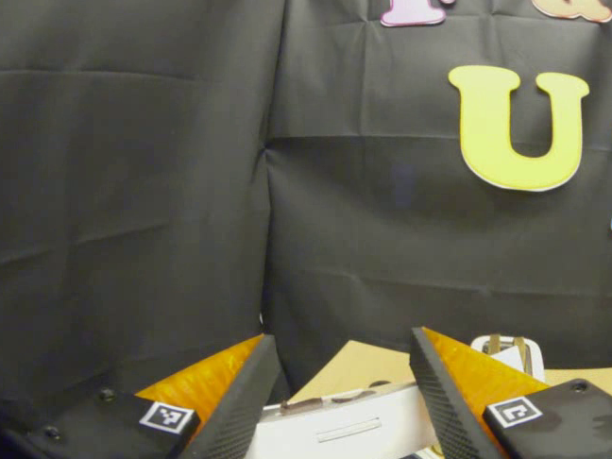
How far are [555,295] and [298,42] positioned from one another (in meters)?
1.078

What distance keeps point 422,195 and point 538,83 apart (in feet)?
1.368

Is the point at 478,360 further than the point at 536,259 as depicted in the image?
No

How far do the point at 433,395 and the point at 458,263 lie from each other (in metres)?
0.607

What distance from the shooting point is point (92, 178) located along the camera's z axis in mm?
510

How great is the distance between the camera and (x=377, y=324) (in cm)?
75.9

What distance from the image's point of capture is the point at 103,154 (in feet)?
1.703

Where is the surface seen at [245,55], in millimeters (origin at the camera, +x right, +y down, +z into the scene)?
(-191, -559, 721)

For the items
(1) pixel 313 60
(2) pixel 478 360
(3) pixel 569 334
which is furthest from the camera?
(1) pixel 313 60

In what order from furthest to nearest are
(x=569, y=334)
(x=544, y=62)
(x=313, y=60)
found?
1. (x=313, y=60)
2. (x=569, y=334)
3. (x=544, y=62)

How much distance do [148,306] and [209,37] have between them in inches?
31.42

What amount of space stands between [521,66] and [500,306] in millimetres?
646

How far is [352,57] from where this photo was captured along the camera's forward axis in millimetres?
683

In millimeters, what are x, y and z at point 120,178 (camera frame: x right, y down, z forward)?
(-410, -116, 564)

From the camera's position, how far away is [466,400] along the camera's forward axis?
0.252ft

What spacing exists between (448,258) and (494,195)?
196 mm

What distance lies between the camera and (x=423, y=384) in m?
0.115

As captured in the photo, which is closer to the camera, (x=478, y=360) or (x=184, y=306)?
(x=478, y=360)

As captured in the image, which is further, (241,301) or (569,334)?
(241,301)

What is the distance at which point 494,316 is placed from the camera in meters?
0.596

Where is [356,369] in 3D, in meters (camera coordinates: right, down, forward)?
(0.108, 0.376, 0.632)

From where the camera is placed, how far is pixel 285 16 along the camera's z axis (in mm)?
789

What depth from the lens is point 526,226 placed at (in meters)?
0.531
